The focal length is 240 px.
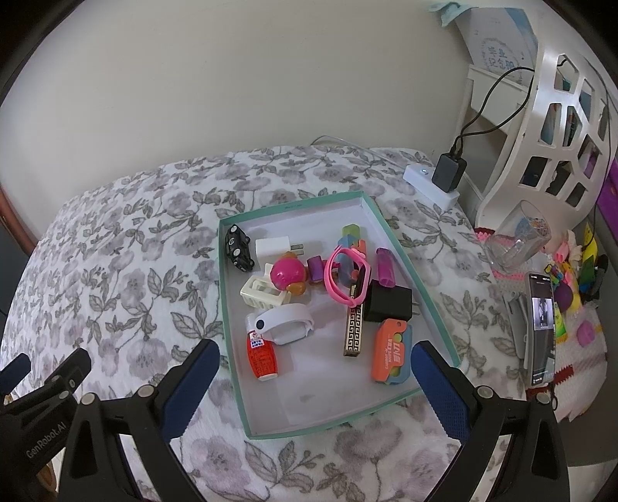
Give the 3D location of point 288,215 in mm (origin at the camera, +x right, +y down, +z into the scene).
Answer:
(-38, -88, 361)

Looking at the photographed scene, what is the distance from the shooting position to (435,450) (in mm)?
179

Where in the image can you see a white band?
(286, 323)

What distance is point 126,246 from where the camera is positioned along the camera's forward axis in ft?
1.149

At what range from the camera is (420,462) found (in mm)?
174

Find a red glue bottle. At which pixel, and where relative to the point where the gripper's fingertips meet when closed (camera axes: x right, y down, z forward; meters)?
(262, 357), offset (-0.053, 0.051, 0.101)

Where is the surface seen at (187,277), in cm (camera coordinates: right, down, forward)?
(-18.2, 0.8, 31.1)

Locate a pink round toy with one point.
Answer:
(288,274)

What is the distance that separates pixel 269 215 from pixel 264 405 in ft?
0.865

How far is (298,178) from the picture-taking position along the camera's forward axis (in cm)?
43.0

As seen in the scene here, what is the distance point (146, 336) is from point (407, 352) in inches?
12.88

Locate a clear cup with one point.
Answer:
(518, 239)

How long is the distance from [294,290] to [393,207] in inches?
9.52

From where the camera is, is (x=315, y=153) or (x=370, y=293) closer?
(x=370, y=293)

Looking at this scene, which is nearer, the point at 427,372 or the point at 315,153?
the point at 427,372

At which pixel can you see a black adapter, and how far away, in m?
(444, 176), 0.352 m

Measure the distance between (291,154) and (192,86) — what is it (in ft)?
1.031

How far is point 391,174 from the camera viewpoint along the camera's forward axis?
44.2 cm

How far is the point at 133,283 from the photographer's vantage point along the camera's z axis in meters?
0.304

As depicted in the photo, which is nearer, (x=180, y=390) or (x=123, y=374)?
(x=180, y=390)

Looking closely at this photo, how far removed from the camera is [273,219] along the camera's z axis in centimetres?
35.8

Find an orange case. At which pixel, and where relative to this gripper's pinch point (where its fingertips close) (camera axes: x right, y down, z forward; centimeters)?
[390,350], offset (7.9, 4.4, 9.8)

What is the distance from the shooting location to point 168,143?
1.605 ft
